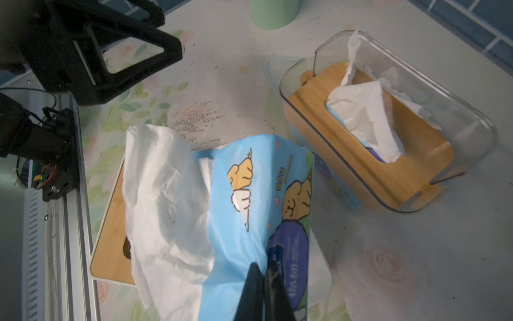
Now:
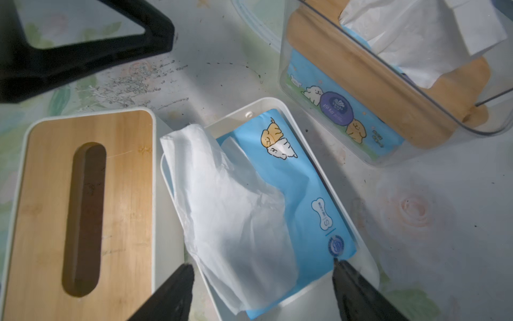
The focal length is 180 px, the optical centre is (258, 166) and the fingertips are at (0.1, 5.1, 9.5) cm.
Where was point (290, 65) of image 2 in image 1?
[289, 127]
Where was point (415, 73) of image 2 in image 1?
[379, 149]
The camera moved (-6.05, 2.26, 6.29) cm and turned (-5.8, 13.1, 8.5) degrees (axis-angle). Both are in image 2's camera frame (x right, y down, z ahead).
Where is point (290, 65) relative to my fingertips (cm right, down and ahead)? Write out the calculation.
In image 1: (289, 127)
Lens distortion: small
With the camera's turn undone = (289, 127) rotated by (5.8, -13.1, -8.5) degrees = (240, 107)
Disparity in x = 240 - 290 = -50 px
Pixels from centre = 240 - 258 = -18 px
Depth = (focal length × move right - pixels from centre × move ahead) / disparity = (180 × (-6.05) - (-18) × 6.29) / (-50) = (-1089 - (-113.22)) / (-50) = -975.78 / (-50) = 19.5 cm
Right of the camera ≈ 3.5 cm
Down from the camera ≈ -10.2 cm
From the fingertips = (right, down, depth) - fingertips = (3.5, -10.2, 19.5) - (0.1, 5.1, 9.5) = (3.4, -15.3, 10.0) cm
Between the fingers? no
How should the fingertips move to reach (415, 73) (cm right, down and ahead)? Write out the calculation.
In image 1: (379, 149)
Lens distortion: small
With the camera's turn undone = (379, 149) rotated by (5.8, -13.1, -8.5) degrees = (323, 120)
Disparity in x = 323 - 415 = -92 px
Pixels from centre = 323 - 258 = 65 px
Depth = (focal length × move right - pixels from centre × move ahead) / disparity = (180 × (-6.05) - 65 × 6.29) / (-92) = (-1089 - 408.85) / (-92) = -1497.85 / (-92) = 16.3 cm
Right of the camera ≈ 14.2 cm
Down from the camera ≈ -7.9 cm
From the fingertips = (right, down, depth) - fingertips = (14.2, -7.9, 16.3) - (0.1, 5.1, 9.5) = (14.1, -13.0, 6.8) cm
Between the fingers? no
